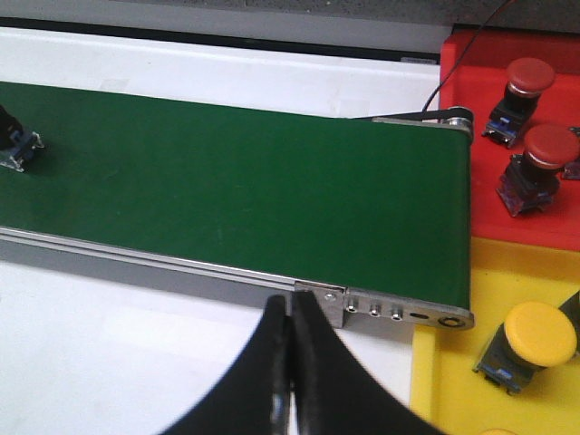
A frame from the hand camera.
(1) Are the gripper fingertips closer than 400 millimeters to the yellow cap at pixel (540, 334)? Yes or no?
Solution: Yes
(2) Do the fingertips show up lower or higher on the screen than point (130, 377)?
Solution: In the camera image, the fingertips appear higher than point (130, 377).
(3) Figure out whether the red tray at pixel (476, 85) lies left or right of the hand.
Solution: Right, no doubt.
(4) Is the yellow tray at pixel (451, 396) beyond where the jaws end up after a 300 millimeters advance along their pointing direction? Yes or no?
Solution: No
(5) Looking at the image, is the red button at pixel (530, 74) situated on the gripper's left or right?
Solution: It's right for the red button at pixel (530, 74).
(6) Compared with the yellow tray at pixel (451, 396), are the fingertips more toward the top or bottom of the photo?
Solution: The fingertips are nearer the top of the photo than the yellow tray at pixel (451, 396).
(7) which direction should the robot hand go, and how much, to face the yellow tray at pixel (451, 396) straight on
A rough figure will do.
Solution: Go 109 millimeters right and 160 millimeters down.
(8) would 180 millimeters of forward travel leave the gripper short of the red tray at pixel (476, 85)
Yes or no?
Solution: Yes
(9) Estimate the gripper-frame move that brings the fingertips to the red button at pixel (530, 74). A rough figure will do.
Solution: Shift 195 millimeters right, 43 millimeters up and 289 millimeters forward.
